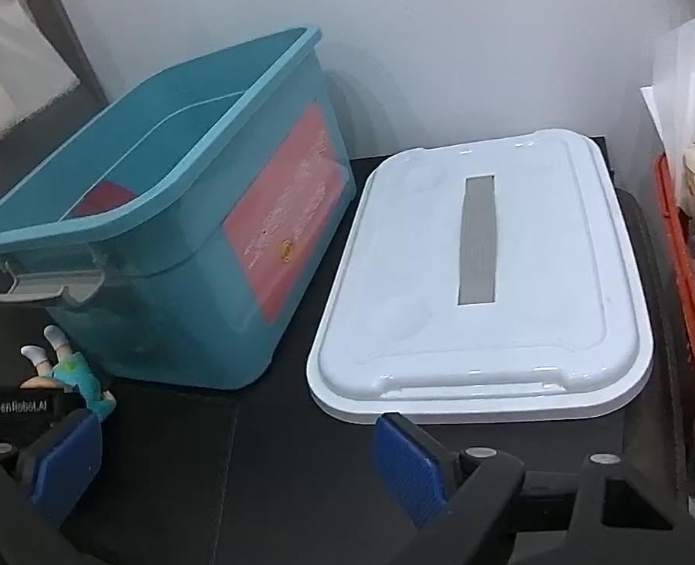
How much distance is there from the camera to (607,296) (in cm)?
29.9

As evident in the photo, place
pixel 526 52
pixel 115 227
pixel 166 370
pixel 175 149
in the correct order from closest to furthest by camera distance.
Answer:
pixel 115 227 → pixel 166 370 → pixel 526 52 → pixel 175 149

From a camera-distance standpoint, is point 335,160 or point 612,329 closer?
point 612,329

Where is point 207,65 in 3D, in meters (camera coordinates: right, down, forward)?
(-0.121, -0.196, 0.480)

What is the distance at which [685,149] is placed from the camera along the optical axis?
0.305 meters

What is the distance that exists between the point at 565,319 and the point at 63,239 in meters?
0.269

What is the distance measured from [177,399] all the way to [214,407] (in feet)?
0.109

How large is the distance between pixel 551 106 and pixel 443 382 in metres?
0.282

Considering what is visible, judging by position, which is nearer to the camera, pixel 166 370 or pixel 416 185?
pixel 166 370

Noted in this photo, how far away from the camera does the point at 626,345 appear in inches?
10.68

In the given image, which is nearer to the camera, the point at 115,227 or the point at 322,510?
the point at 115,227

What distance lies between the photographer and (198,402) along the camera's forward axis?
1.184ft

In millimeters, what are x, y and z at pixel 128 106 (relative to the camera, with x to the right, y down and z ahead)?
(-192, -159, 471)

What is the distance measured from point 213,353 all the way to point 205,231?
0.265ft

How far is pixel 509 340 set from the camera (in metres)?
0.300

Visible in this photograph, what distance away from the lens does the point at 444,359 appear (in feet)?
1.000

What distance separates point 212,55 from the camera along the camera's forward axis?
47.1cm

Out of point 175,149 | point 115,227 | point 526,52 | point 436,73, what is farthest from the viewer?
point 175,149

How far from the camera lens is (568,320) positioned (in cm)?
29.6

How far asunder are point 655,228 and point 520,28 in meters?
0.215

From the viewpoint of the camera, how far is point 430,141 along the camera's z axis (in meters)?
0.514

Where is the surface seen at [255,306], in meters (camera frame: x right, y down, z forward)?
(-0.056, 0.014, 0.349)

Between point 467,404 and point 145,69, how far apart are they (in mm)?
473
